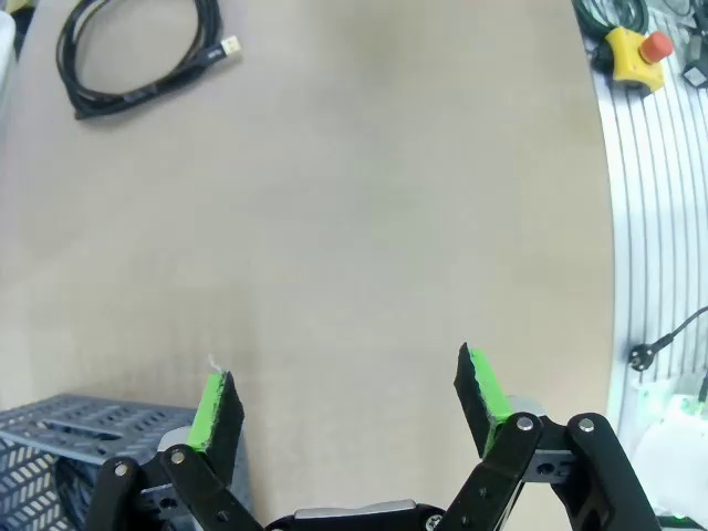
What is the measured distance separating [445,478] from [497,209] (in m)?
0.219

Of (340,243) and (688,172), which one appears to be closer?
(340,243)

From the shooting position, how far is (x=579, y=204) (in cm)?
29.3

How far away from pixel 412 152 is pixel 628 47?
1.286 ft

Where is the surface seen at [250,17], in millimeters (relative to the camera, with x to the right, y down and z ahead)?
(-91, -220, 291)

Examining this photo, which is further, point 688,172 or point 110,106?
point 688,172

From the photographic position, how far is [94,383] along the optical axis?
0.289 meters

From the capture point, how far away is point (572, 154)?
0.293 m

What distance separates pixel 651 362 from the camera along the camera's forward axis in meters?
0.407

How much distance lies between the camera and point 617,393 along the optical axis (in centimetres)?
44.3

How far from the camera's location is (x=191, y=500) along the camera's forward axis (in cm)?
7.6

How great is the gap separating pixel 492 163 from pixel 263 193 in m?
0.177

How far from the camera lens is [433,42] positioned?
0.957 ft

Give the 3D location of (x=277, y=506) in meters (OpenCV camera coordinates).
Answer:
(-0.065, 0.195, 0.291)

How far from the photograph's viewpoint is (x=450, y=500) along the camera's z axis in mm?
293

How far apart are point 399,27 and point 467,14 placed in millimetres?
64

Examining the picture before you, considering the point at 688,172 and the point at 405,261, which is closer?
the point at 405,261

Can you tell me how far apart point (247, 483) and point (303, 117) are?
292mm

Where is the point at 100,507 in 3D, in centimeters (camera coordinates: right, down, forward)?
(-6.1, 5.6, 6.9)

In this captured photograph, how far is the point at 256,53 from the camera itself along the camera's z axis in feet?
0.954

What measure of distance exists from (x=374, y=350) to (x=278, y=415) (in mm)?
90
